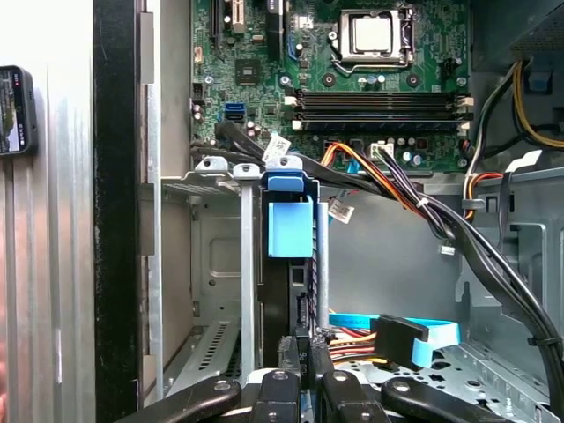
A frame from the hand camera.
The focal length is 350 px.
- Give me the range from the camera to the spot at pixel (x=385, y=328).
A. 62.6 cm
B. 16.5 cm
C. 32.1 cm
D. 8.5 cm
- B. 16.5 cm
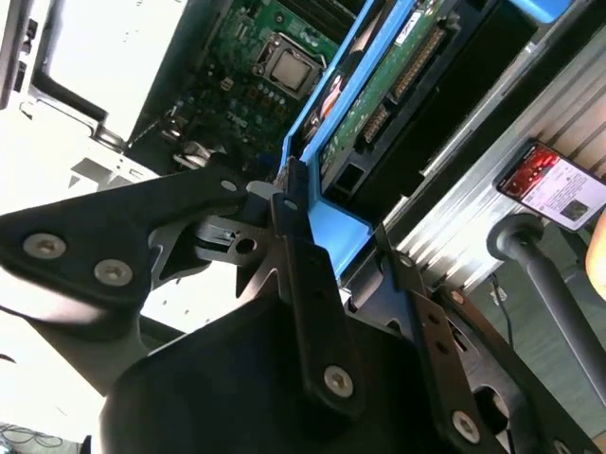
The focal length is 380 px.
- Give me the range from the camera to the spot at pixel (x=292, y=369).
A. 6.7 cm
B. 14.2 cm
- A. 6.7 cm
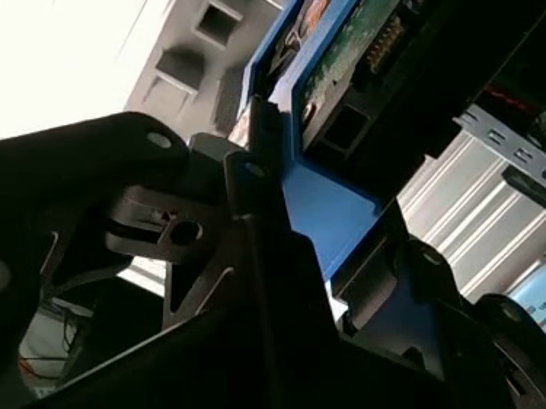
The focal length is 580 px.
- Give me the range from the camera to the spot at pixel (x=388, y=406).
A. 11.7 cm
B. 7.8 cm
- B. 7.8 cm
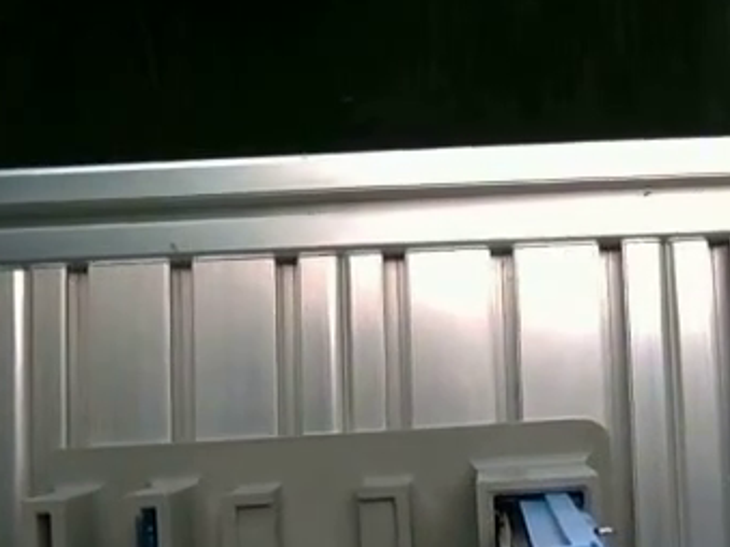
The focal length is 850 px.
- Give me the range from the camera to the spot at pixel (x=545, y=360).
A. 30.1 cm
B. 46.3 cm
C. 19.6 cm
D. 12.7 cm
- A. 30.1 cm
